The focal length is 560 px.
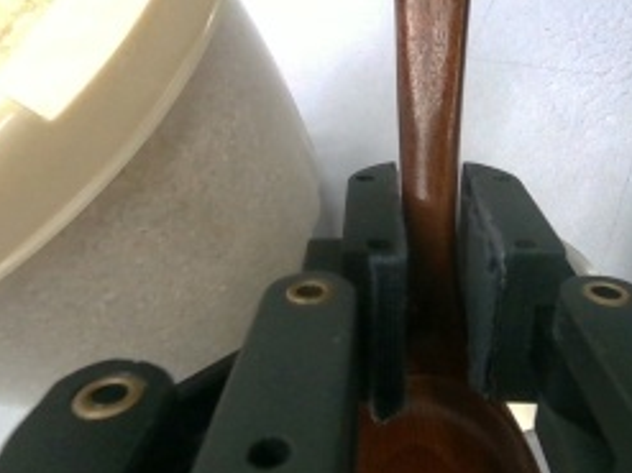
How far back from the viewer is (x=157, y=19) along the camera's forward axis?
126 millimetres

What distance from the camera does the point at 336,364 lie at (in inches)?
2.59

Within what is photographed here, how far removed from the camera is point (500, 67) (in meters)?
0.269

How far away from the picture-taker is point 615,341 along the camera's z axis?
0.214ft

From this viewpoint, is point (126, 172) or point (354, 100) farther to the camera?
point (354, 100)

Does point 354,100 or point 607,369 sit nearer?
point 607,369

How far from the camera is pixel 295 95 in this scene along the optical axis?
310mm

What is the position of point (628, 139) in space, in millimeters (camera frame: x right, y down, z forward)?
(134, -42, 225)

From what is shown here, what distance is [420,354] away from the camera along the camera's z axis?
103 mm

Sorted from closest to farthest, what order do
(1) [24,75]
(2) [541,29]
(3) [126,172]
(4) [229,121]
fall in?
(1) [24,75]
(3) [126,172]
(4) [229,121]
(2) [541,29]

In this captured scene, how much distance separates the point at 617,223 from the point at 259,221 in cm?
14.0

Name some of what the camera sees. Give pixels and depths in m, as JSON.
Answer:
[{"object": "dark wooden spoon", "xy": [433, 111], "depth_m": 0.092}]

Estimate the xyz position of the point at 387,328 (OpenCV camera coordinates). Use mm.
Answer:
(11, 14, 85)

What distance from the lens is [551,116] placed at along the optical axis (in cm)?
24.5

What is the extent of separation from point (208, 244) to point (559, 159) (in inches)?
6.04

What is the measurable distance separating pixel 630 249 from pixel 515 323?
0.487 ft

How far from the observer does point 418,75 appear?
0.091m
